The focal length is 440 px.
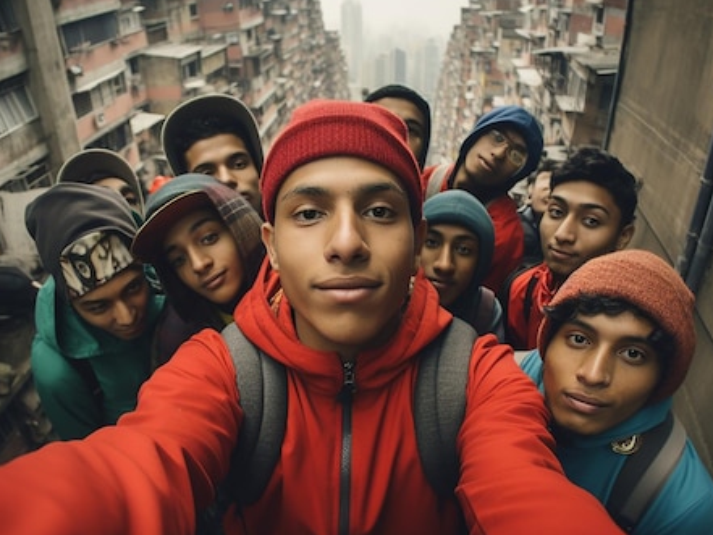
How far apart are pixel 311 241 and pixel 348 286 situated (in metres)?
0.24

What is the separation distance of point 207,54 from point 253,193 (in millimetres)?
26629

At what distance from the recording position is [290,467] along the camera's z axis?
176 centimetres

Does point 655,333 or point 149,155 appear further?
point 149,155

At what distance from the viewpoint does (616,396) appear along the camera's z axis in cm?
215

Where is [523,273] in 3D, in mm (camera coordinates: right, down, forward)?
(1571, 61, 4221)

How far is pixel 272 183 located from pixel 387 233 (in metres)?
0.55

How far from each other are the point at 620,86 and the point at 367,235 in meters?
8.02

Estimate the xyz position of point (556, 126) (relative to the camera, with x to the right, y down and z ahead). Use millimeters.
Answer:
(10621, -7473, 23795)

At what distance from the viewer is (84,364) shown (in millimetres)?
3137

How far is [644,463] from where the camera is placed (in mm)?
2134

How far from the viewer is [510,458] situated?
5.06 ft

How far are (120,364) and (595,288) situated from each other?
10.3ft

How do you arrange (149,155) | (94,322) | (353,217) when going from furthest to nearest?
(149,155) > (94,322) > (353,217)

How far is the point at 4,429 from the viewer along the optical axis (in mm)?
12624

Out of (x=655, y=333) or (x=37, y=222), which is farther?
(x=37, y=222)

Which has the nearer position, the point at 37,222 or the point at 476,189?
the point at 37,222

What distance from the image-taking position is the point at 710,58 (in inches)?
175

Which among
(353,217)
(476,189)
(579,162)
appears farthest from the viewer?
(476,189)

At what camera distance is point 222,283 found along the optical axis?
2.98 metres

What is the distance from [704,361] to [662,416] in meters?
2.30

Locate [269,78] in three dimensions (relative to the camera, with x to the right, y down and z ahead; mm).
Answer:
(-7811, -16836, 39549)

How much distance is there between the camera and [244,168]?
4.36 metres
